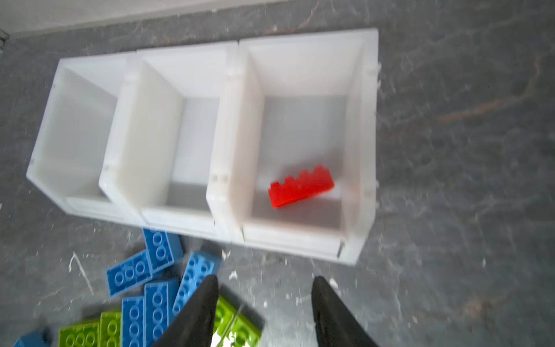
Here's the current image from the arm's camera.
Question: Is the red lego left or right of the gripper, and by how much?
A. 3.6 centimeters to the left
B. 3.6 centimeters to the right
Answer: B

